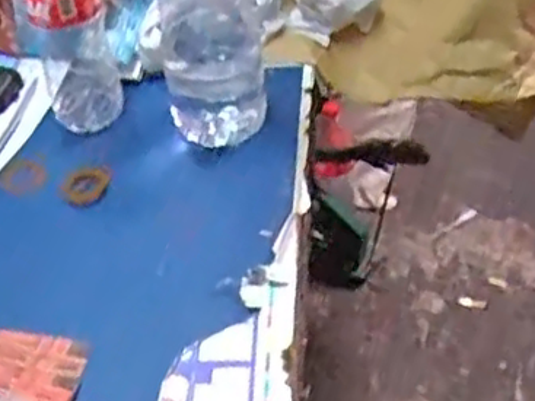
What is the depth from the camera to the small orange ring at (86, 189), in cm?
71.4
